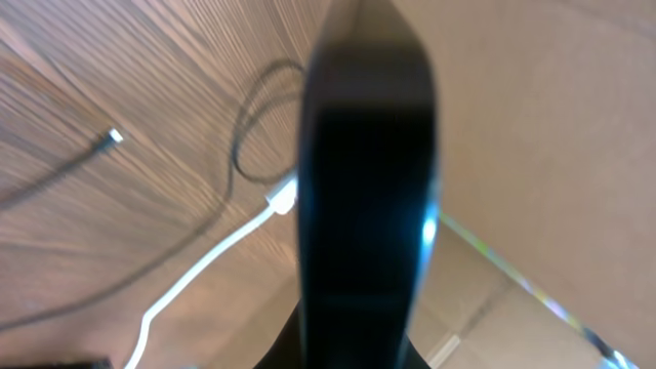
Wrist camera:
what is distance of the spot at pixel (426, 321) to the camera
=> 90.7 cm
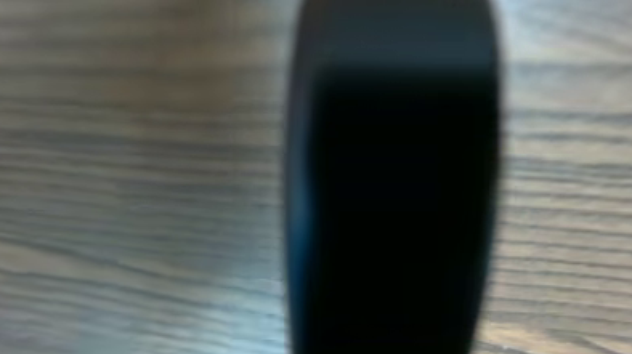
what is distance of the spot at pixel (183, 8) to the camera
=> 17.7 cm
